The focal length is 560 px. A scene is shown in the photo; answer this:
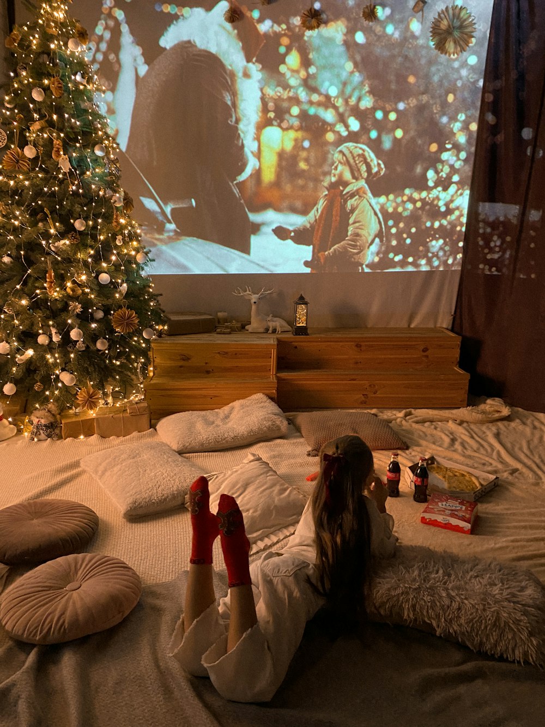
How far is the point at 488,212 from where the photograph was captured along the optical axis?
150 inches

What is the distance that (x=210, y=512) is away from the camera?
1.41 meters

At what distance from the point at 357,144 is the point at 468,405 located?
193cm

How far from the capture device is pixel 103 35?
3617 millimetres

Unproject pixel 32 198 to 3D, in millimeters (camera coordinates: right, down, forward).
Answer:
(-1245, -858, 2918)

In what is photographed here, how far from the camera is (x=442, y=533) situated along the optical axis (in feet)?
6.94

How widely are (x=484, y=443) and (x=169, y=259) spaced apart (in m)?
2.37

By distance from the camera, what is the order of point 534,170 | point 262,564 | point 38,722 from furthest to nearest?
point 534,170, point 262,564, point 38,722

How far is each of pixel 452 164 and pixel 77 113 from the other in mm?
2471

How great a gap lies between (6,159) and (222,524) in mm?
2398

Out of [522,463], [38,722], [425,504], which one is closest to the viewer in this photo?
[38,722]

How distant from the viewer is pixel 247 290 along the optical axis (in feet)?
13.0

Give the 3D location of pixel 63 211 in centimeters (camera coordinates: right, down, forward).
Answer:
(-110, -80, 296)

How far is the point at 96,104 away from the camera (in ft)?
10.4

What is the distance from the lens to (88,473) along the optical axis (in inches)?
104

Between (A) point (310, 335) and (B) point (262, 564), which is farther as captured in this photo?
(A) point (310, 335)

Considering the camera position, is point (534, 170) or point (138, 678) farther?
point (534, 170)

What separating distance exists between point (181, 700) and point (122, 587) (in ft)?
1.36

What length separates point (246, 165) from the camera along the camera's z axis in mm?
3857

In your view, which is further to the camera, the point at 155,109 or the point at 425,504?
the point at 155,109

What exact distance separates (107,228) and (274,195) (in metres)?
1.33

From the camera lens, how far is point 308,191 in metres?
3.90

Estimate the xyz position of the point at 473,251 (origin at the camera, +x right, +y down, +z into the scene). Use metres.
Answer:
(1.40, -0.78, 3.92)
